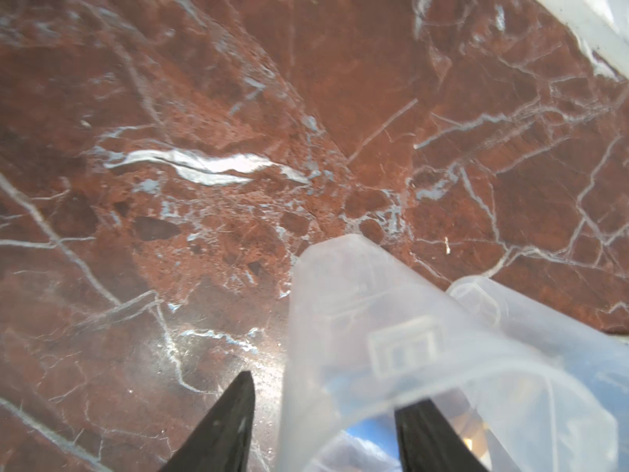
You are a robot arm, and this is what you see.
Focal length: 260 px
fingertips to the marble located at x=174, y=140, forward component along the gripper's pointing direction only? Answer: roughly 11 cm
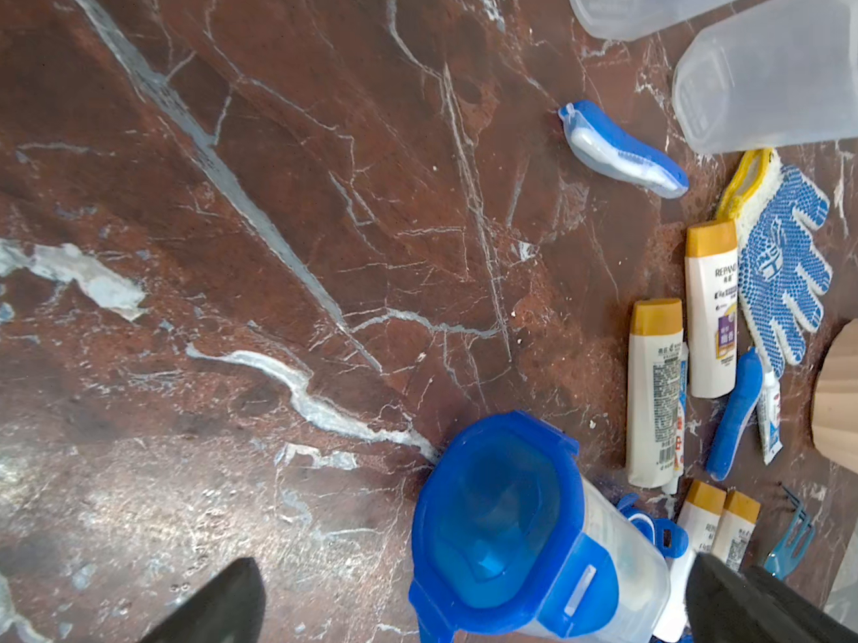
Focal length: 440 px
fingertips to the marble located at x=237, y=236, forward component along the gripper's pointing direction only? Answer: roughly 10 cm
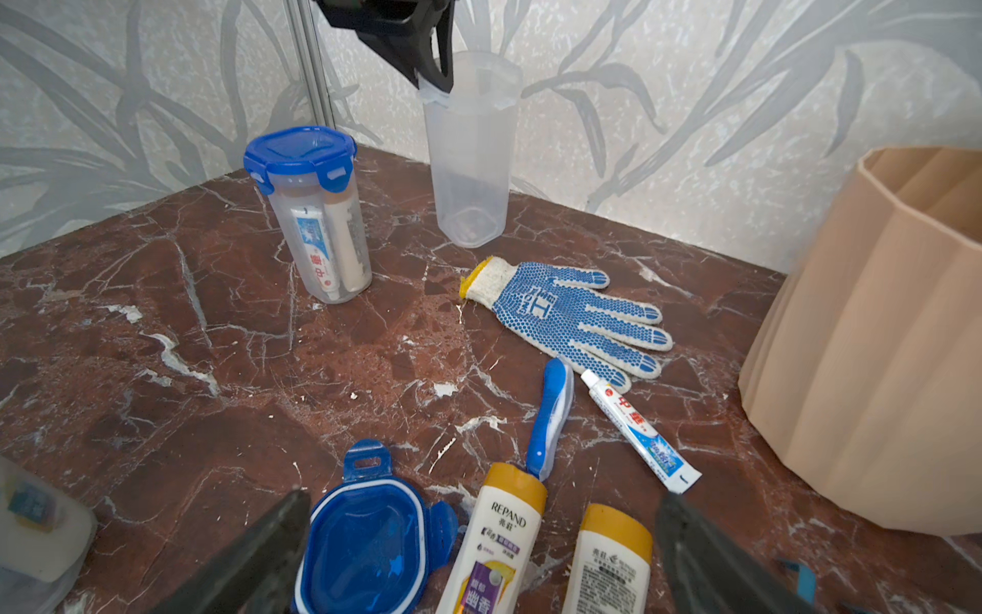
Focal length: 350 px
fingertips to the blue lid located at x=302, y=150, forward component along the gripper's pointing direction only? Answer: roughly 25 cm
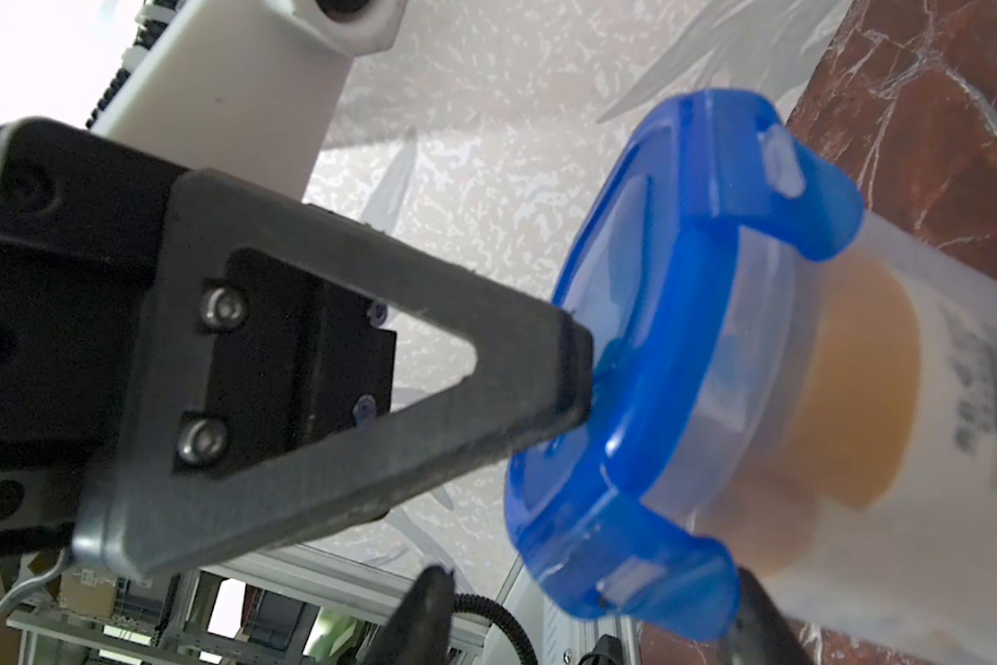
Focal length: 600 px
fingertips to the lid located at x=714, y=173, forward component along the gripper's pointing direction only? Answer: roughly 2 cm
